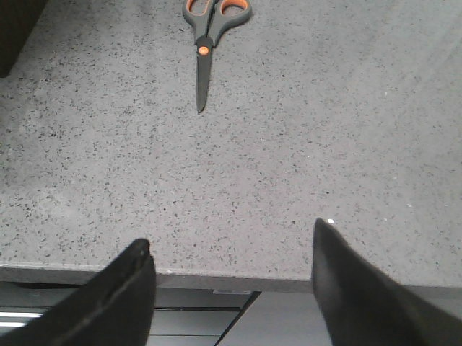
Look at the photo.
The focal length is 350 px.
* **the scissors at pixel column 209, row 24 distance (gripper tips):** 345 millimeters
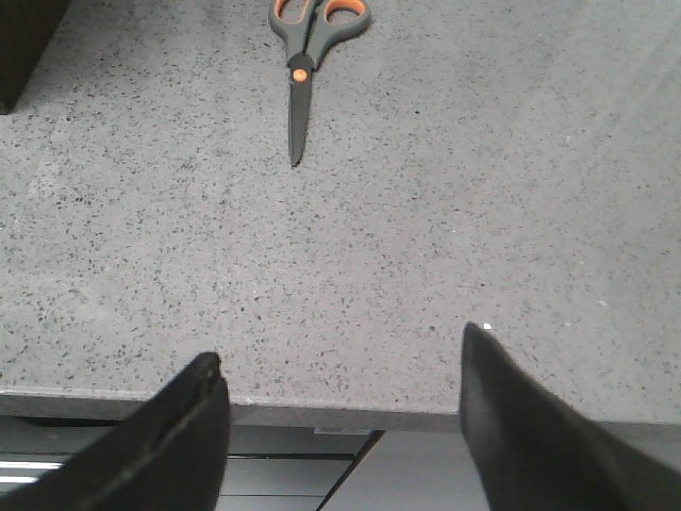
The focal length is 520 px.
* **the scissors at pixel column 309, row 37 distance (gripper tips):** 345 millimeters
